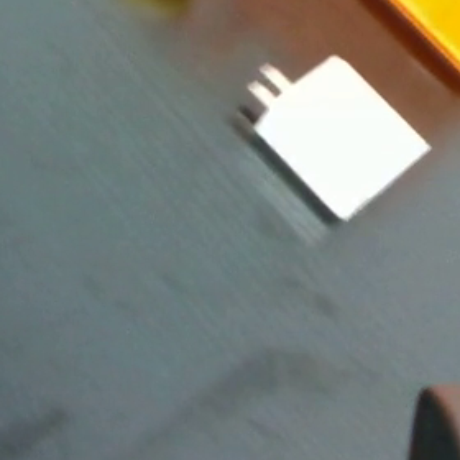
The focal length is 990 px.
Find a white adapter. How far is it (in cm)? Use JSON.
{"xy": [327, 122], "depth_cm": 43.0}
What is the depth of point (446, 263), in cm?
44.9
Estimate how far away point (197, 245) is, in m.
0.406
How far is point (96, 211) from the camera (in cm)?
39.8
